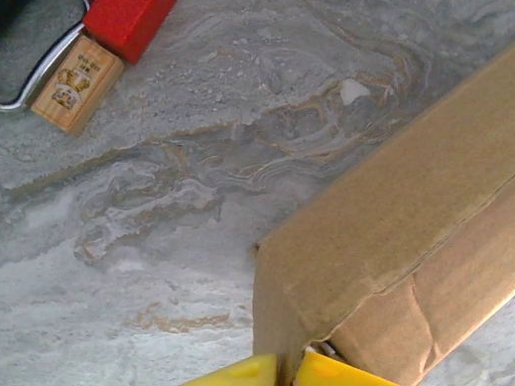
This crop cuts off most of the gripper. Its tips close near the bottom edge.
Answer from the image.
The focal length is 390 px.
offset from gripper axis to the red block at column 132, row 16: left 4 inches / up 3 inches
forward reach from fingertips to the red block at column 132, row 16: 8 inches
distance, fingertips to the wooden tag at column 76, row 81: 10 inches
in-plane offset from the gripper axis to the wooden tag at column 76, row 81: left 5 inches / up 2 inches
